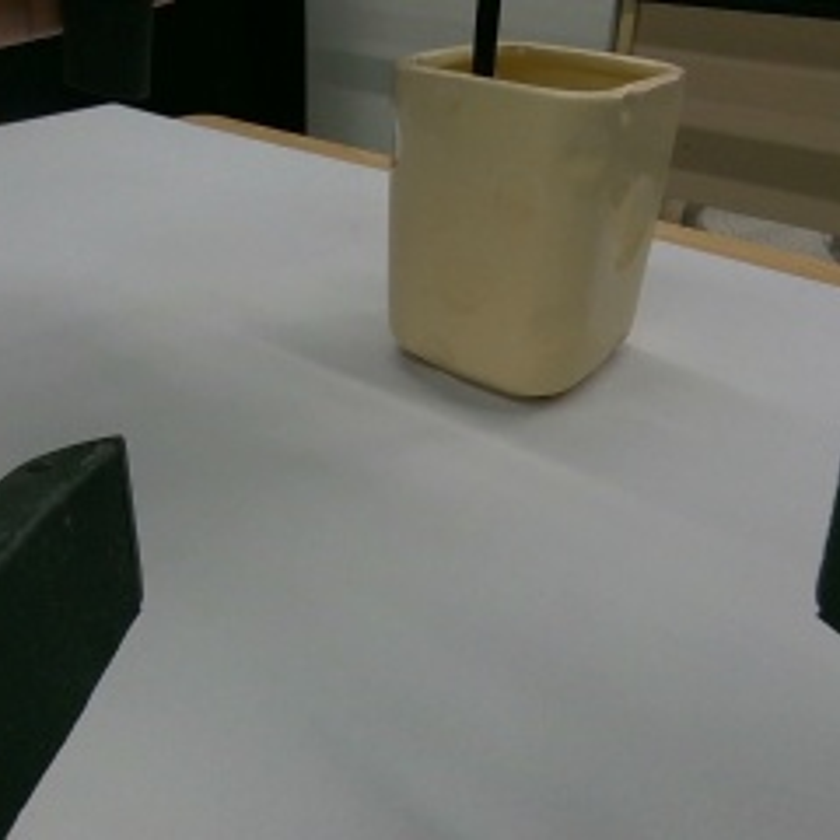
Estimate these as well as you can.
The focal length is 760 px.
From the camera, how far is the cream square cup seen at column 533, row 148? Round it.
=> 9 inches
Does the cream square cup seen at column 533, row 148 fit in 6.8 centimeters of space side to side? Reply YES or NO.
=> NO
